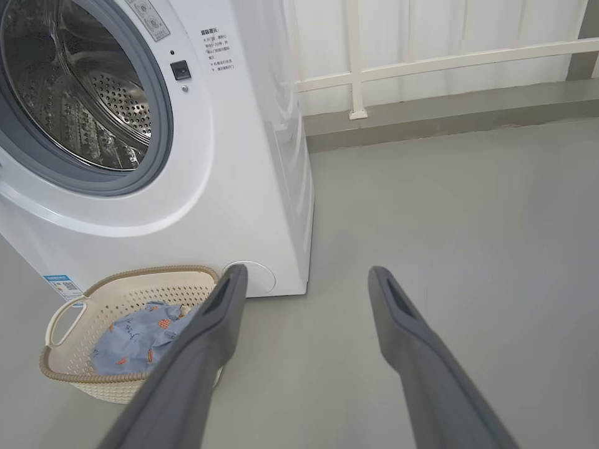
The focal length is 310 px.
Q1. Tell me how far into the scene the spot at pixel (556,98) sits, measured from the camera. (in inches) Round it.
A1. ~40 in

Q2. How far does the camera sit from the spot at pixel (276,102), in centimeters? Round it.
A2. ~49 cm

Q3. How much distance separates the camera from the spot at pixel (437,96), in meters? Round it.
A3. ~1.22 m

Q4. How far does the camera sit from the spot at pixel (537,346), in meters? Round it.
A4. ~0.47 m

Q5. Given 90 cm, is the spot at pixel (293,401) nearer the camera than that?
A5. Yes

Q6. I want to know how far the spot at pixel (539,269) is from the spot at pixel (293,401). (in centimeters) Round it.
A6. ~51 cm

